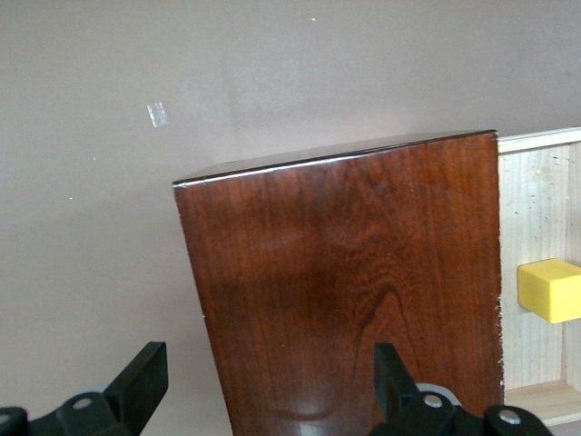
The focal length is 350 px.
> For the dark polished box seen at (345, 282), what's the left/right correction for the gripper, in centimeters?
Right: 5.4 cm.
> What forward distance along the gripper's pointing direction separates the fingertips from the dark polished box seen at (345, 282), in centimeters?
13.0 cm.
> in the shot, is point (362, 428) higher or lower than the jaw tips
Lower.
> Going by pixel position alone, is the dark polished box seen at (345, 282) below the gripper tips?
No.
